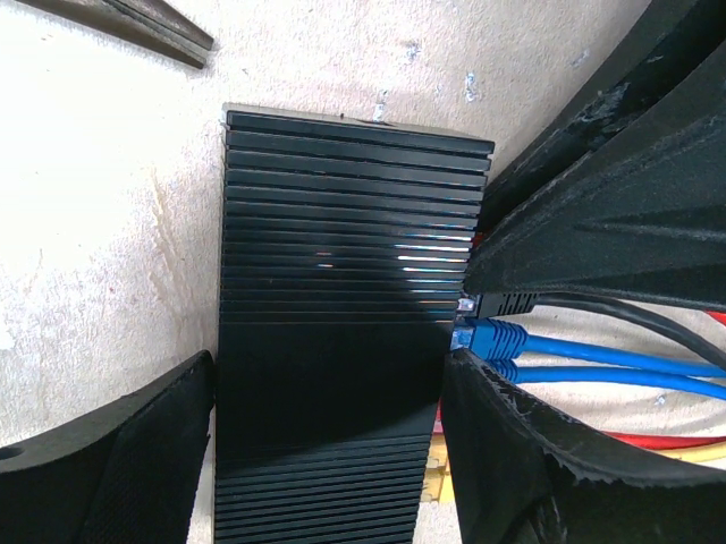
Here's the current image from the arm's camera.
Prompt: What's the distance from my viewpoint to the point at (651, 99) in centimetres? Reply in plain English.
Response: 11.6 centimetres.

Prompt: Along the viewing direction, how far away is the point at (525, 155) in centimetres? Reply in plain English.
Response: The point at (525, 155) sits about 13.5 centimetres away.

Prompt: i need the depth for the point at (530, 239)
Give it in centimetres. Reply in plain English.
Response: Approximately 12.6 centimetres.

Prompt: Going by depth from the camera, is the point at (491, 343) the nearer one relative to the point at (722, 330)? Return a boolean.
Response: true

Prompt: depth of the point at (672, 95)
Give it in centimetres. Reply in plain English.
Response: 9.7 centimetres, roughly.

